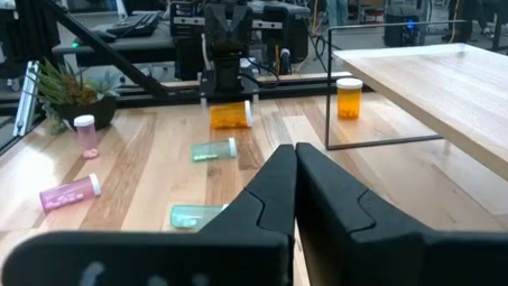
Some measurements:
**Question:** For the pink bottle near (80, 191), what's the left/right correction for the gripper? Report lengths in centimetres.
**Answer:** My estimate is 23cm left.

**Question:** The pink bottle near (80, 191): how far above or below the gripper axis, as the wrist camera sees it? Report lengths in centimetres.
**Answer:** Roughly 20cm down.

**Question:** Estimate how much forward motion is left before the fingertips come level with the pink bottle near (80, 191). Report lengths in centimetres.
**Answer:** Still 27cm.

